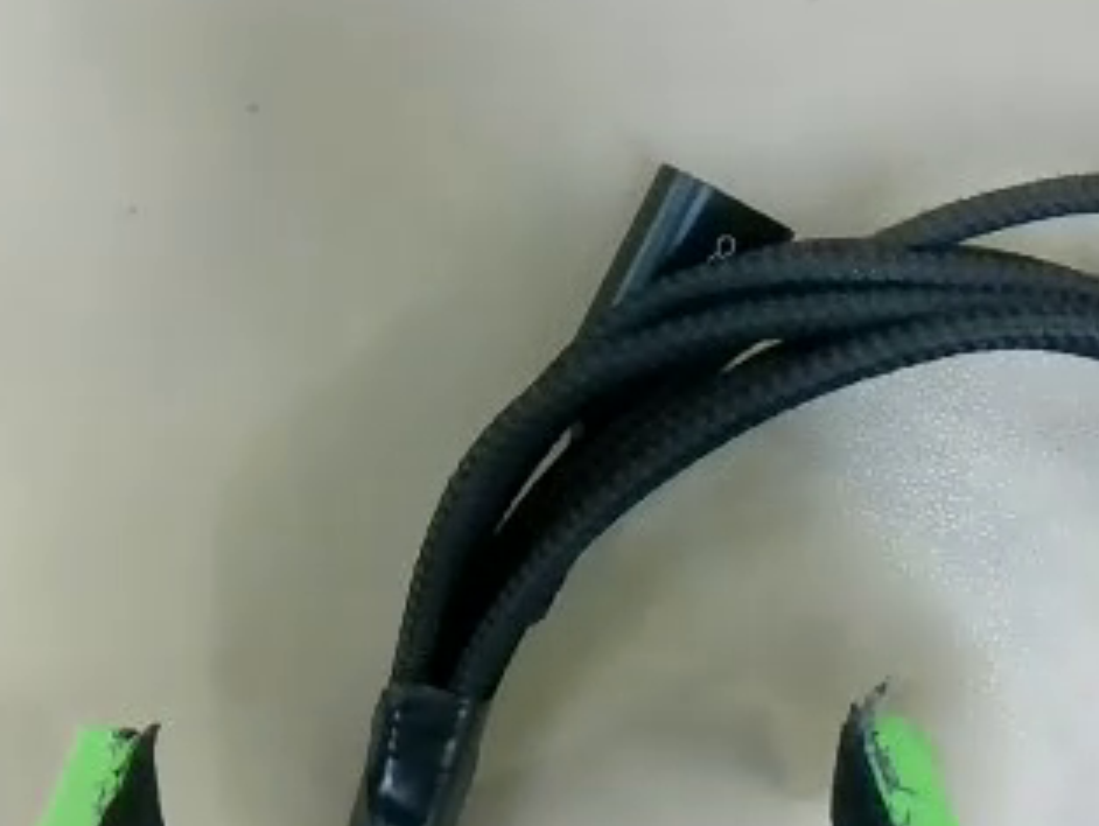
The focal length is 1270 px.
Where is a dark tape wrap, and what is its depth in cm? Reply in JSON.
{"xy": [421, 726], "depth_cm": 14.2}
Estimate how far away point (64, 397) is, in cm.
15.8
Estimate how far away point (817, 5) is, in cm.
14.6
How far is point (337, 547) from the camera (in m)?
0.159
